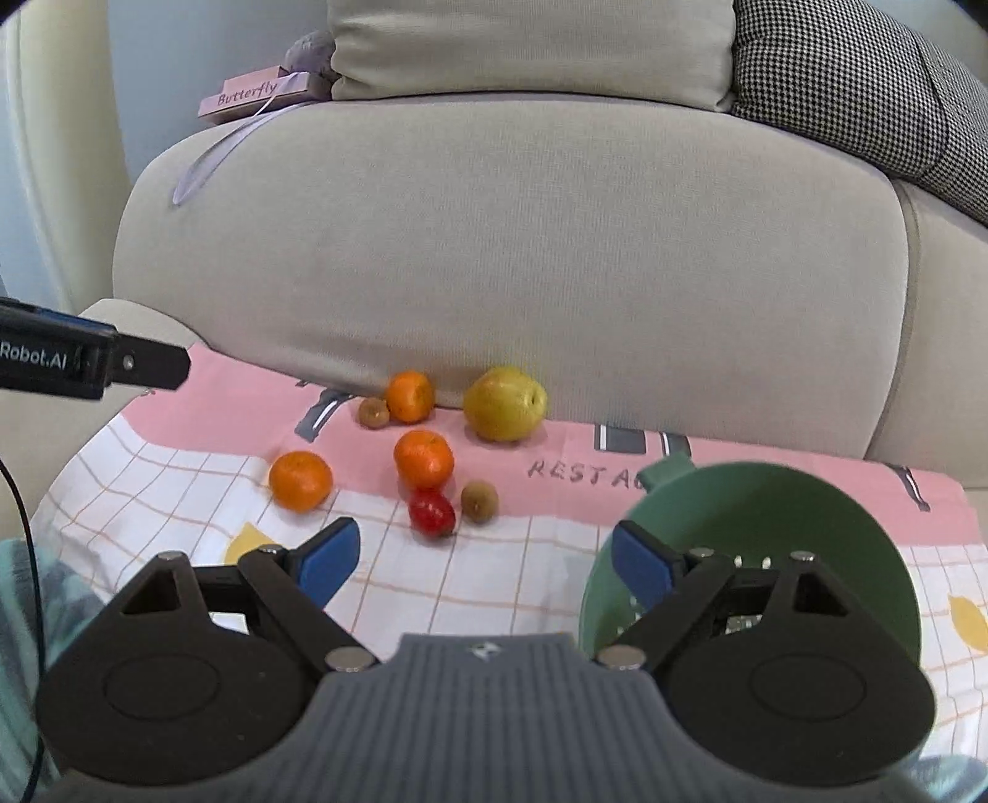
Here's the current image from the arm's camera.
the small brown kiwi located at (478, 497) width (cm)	2.6
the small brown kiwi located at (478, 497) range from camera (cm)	30.8
